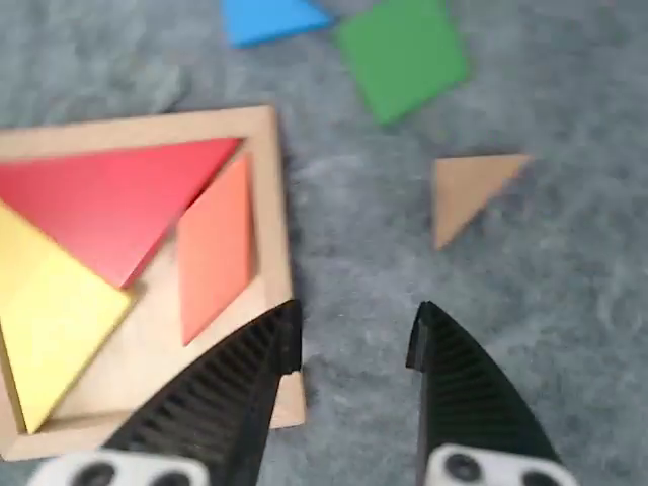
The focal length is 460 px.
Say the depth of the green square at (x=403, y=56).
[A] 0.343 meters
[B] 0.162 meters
B
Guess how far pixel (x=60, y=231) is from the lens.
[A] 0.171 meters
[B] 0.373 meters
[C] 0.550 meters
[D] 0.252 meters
A
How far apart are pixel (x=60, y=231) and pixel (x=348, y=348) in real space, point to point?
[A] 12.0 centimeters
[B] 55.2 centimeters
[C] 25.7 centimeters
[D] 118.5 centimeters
A
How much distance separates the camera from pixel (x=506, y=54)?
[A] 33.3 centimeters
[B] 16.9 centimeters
B
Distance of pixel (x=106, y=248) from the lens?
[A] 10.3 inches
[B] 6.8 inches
B
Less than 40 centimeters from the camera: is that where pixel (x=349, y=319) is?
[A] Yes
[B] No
A
